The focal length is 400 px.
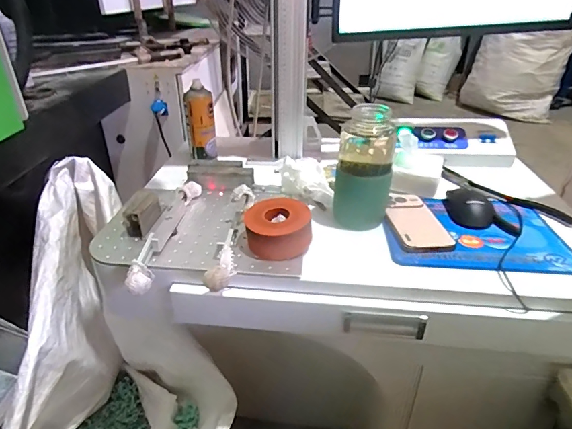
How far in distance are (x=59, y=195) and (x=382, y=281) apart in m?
0.801

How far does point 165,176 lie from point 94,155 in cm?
81.5

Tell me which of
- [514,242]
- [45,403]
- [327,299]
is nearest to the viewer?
[327,299]

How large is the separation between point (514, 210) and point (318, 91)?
201.6cm

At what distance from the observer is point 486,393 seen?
2.012 ft

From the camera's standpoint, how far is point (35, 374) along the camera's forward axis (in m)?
0.679

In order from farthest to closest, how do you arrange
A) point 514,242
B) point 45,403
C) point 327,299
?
point 45,403 > point 514,242 > point 327,299

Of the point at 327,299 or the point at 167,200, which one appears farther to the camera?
the point at 167,200

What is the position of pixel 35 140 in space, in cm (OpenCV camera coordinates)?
(-60.0, -17.7, 89.8)

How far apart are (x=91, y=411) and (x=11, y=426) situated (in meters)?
0.344

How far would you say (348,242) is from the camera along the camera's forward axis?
622 mm

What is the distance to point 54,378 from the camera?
733mm

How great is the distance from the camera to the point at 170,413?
89.1 centimetres

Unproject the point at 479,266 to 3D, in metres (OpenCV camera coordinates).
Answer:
(0.266, 0.072, 0.575)

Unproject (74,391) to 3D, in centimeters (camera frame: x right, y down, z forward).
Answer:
(-47.0, 39.1, 83.9)

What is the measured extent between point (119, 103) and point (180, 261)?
36.17 inches

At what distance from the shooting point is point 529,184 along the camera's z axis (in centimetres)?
78.9

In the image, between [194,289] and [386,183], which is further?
[386,183]

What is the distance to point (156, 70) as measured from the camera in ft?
4.681

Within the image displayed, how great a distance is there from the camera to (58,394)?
2.542 feet

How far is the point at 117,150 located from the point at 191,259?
116.7cm

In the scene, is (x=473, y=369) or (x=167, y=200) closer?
(x=473, y=369)

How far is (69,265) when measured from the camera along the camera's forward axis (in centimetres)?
86.0
